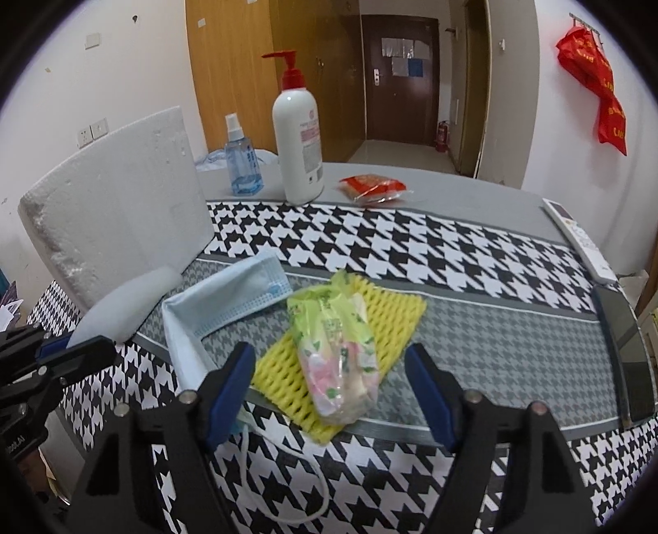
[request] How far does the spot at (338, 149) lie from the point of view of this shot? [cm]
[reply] roughly 222.5cm
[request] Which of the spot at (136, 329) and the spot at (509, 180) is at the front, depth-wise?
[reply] the spot at (136, 329)
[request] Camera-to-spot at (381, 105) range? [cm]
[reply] roughly 290.7cm
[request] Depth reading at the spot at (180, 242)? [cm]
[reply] roughly 22.2cm
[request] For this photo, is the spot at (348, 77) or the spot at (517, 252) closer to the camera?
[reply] the spot at (517, 252)
